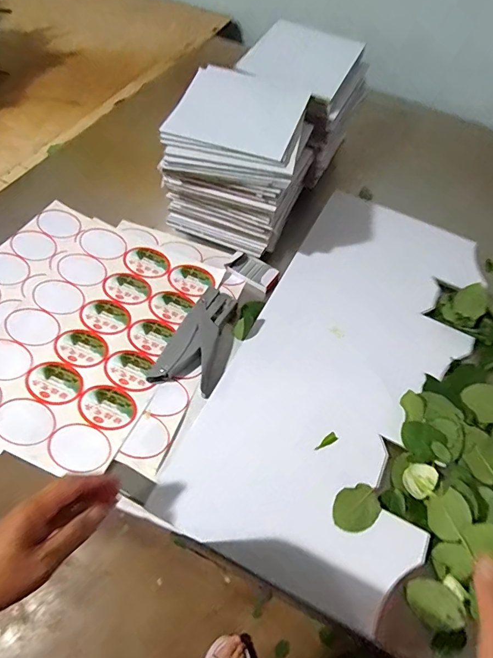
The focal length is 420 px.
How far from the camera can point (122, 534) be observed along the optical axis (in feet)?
3.54

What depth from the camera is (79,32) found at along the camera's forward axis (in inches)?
39.87

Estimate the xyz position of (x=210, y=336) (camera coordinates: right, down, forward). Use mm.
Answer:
(-46, 9, 538)

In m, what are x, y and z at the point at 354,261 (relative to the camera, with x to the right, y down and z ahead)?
(0.166, -0.104, 0.639)

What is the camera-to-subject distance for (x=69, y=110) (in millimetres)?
862

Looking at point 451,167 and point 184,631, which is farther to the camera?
point 184,631

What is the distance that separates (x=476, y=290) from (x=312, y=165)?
1.026 ft

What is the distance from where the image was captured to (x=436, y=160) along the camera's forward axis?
0.78m

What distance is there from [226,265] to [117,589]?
89.5 centimetres

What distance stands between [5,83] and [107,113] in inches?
12.56

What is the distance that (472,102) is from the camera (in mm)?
1142

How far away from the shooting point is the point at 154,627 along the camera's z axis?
3.271 ft

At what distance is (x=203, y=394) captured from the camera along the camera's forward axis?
512 millimetres

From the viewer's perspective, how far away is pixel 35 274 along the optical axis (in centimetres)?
59.1

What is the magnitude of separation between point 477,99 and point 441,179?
0.56m

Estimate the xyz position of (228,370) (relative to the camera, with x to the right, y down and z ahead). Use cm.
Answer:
(-2.3, 5.3, 53.0)

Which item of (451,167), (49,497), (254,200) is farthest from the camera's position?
(451,167)

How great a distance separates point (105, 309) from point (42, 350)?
3.67 inches

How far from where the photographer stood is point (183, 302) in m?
0.58

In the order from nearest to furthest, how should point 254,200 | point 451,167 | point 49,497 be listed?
point 49,497 < point 254,200 < point 451,167

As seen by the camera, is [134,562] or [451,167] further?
[134,562]

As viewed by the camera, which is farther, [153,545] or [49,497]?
[153,545]

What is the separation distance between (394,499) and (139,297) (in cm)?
41.1
